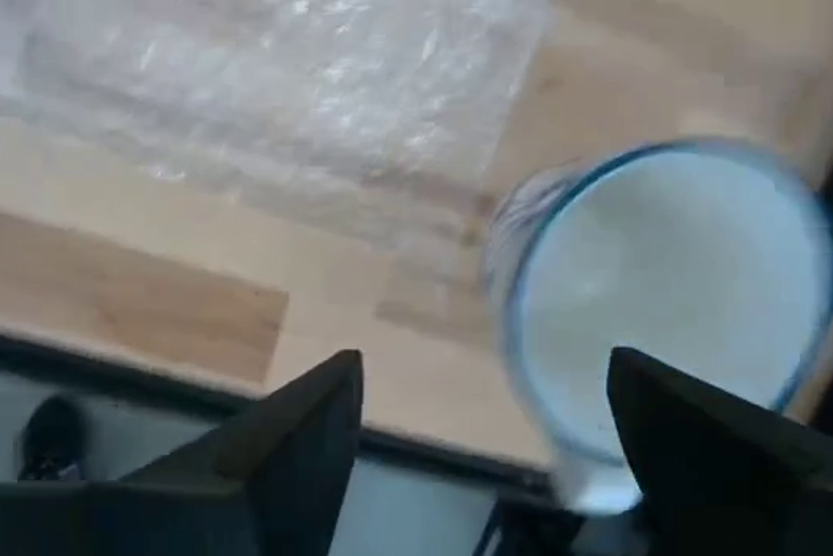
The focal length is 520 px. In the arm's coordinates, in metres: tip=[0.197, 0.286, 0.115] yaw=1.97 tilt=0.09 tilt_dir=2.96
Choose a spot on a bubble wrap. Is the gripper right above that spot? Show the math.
Bubble wrap: at (317, 105)
Spot straight below the gripper: (455, 249)
Error right in the picture ≈ -0.057 m
Error up in the picture ≈ 0.060 m
Picture right, in the arm's axes = (cos(yaw), sin(yaw)) = (cos(1.97), sin(1.97)) = (-0.389, 0.921)
Picture up, in the arm's axes = (-sin(yaw), cos(yaw)) = (-0.921, -0.389)
Move = error right × picture right + error up × picture up = -0.057 × (-0.389, 0.921) + 0.060 × (-0.921, -0.389) = (-0.033, -0.076) m
Target = tip + move = (0.197, 0.286) + (-0.033, -0.076) = (0.164, 0.210) m
Length of the move = √((-0.033)² + (-0.076)²) = 0.083 m
Lined up (within 0.02 m)? 0.083 ≥ 0.02, so no
